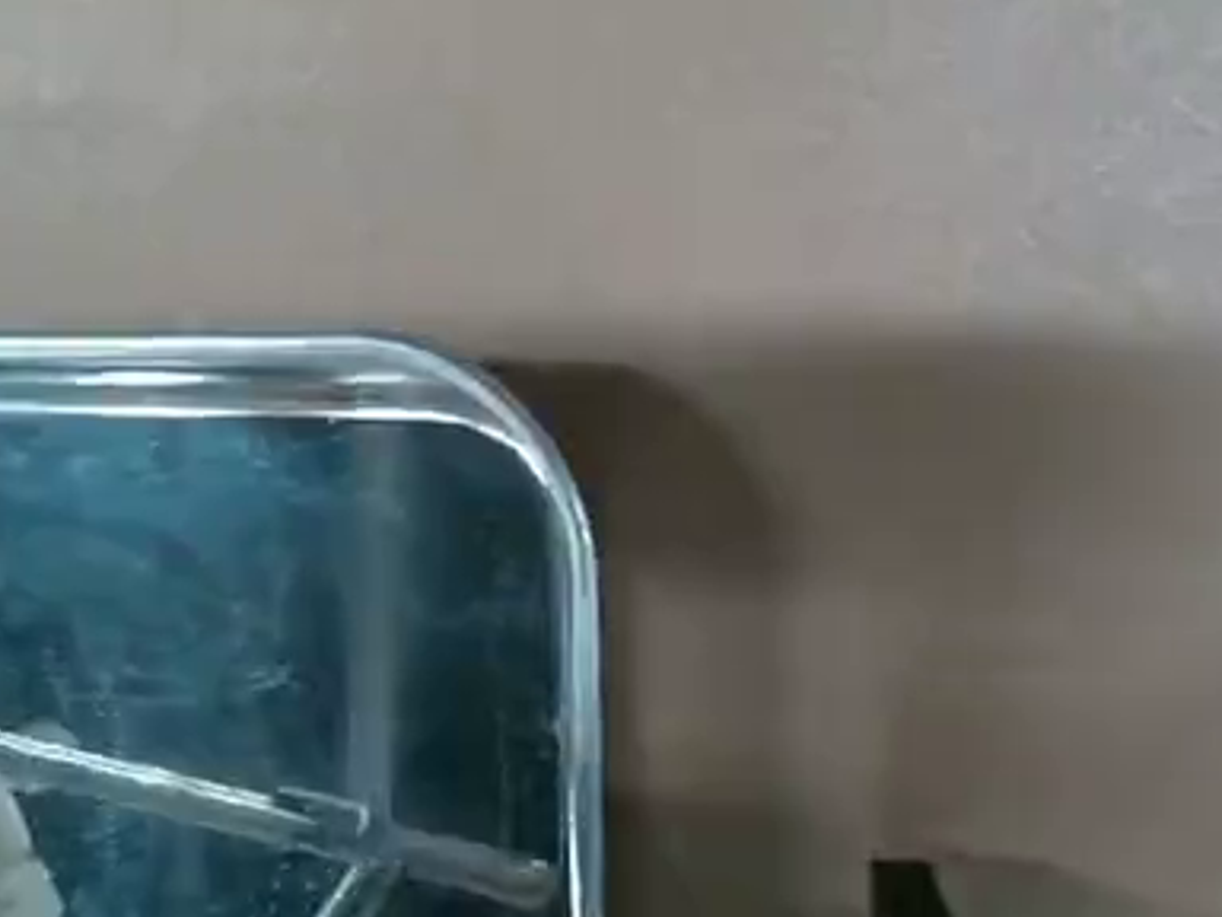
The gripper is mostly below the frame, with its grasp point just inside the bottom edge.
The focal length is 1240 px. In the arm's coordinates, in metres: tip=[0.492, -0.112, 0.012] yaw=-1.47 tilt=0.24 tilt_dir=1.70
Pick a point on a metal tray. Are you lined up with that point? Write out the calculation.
Metal tray: at (249, 593)
Going straight down, the gripper lands at: (666, 876)
Gap right in the image ≈ -0.055 m
Gap up in the image ≈ 0.037 m
Image right, in the arm's axes = (cos(yaw), sin(yaw)) = (cos(-1.47), sin(-1.47)) = (0.101, -0.995)
Image up, in the arm's axes = (-sin(yaw), cos(yaw)) = (0.995, 0.101)
Move = gap right × image right + gap up × image up = -0.055 × (0.101, -0.995) + 0.037 × (0.995, 0.101) = (0.031, 0.058) m
Target = tip + move = (0.492, -0.112) + (0.031, 0.058) = (0.523, -0.054) m
Distance to move = √(0.031² + 0.058²) = 0.066 m
Lined up (within 0.02 m)? 0.066 ≥ 0.02, so no
